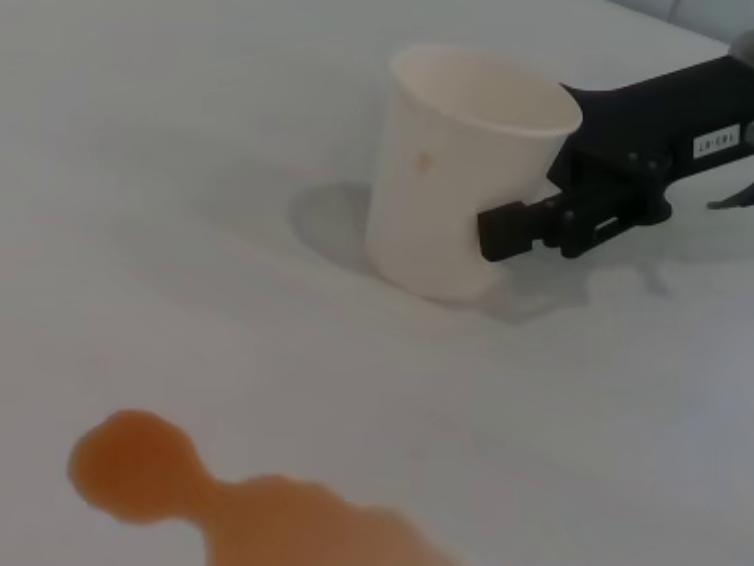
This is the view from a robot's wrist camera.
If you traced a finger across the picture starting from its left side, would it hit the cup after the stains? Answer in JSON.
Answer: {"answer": "yes"}
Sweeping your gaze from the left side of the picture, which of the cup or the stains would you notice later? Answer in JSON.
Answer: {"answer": "the cup"}
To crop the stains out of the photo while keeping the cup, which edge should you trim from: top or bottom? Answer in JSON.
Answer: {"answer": "bottom"}
